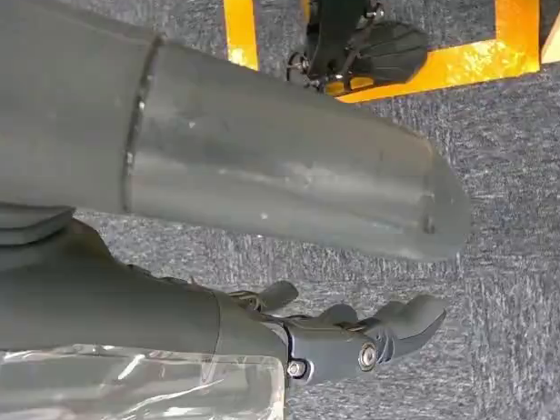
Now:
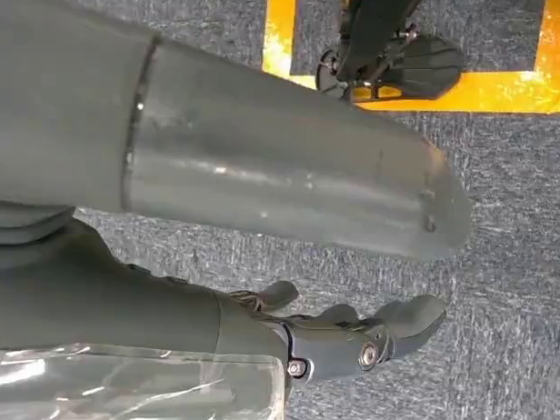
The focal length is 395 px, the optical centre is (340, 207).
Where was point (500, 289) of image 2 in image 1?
[504, 254]
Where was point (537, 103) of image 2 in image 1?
[505, 68]
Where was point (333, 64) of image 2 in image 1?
[302, 63]
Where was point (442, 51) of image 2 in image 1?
[405, 34]
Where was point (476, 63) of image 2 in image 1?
[440, 40]
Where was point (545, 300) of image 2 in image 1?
[550, 256]
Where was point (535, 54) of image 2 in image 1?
[494, 22]
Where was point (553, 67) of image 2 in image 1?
[513, 32]
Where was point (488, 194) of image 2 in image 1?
[475, 163]
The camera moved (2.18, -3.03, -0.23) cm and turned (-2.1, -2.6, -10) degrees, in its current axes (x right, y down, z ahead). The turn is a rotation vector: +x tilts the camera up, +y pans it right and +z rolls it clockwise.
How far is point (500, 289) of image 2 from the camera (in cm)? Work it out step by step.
Match in image 1: (504, 254)
Lens distortion: small
Without the rotation = (504, 254) rotated by (2.1, 2.6, 10) degrees = (515, 270)
Parallax in y = 270 − 289 = -19 px
Pixels from centre = 270 − 207 = 63 px
Depth = (focal length × move down − pixels from centre × move ahead) ÷ parallax = (395 × (-3.03) − 63 × (-0.23)) ÷ (-19) = (-1196.85 − (-14.49)) ÷ (-19) = -1182.36 ÷ (-19) = 62.2 cm
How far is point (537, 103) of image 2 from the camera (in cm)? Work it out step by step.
Match in image 1: (505, 68)
Lens distortion: small
Without the rotation = (505, 68) rotated by (2.1, 2.6, 10) degrees = (553, 82)
Parallax in y = 82 − 103 = -21 px
Pixels from centre = 82 − 207 = -125 px
Depth = (focal length × move down − pixels from centre × move ahead) ÷ parallax = (395 × (-3.03) − (-125) × (-0.23)) ÷ (-21) = (-1196.85 − 28.75) ÷ (-21) = -1225.6 ÷ (-21) = 58.4 cm
